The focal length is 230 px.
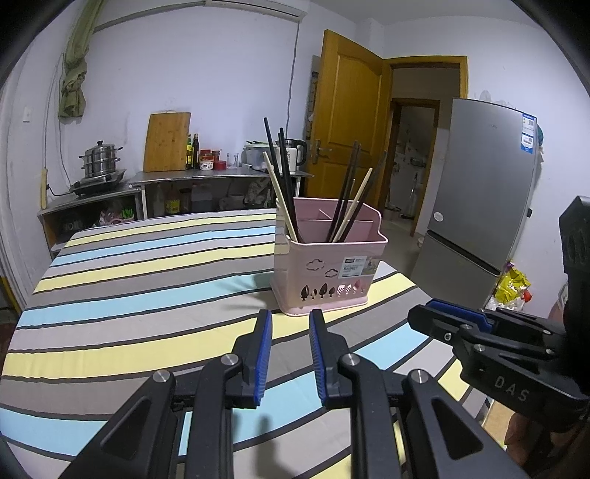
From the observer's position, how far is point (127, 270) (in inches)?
13.60

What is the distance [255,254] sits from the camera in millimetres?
459

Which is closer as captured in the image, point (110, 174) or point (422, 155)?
point (110, 174)

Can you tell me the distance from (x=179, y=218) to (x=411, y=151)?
4.123 meters

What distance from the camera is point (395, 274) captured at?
1.451 feet

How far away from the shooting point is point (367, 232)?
0.344 m

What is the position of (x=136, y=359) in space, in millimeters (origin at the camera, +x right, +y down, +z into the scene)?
(-185, 121, 201)

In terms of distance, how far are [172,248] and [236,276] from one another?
18.0 cm

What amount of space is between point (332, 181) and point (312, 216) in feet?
5.081

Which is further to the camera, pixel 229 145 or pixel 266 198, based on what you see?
pixel 266 198

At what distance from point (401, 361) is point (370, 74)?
7.031 ft

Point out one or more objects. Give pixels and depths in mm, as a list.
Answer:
- striped tablecloth [148,295]: 302 mm
- grey refrigerator [479,192]: 770 mm

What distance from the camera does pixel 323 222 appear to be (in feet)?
1.021

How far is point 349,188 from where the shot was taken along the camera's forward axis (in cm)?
29.3

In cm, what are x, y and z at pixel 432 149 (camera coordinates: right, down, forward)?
(189.0, -145.2, 236.9)

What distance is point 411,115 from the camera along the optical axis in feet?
8.969

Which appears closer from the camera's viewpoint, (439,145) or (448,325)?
(448,325)

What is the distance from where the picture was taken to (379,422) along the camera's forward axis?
0.046m
